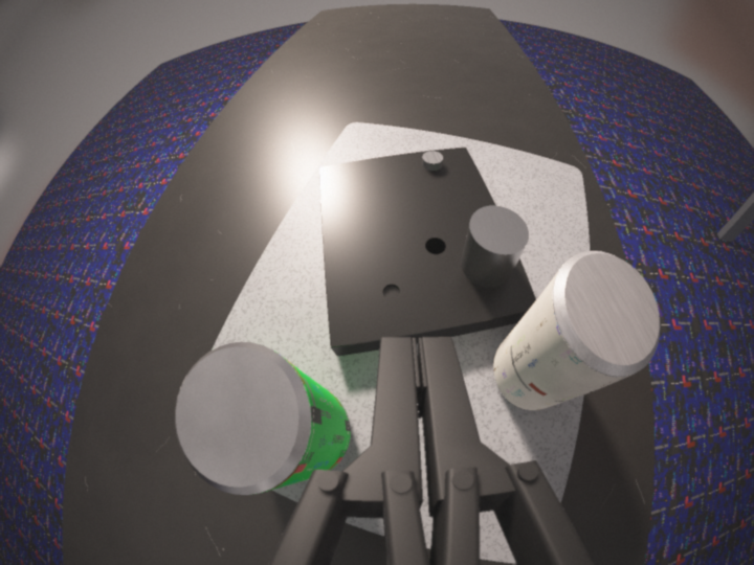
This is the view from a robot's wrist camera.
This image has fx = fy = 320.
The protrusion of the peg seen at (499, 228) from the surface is 4.7 centimeters.
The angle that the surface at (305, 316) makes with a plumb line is 90 degrees.
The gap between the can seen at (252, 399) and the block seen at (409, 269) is 2.8 centimeters.
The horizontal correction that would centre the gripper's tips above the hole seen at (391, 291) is 8.5 centimeters.
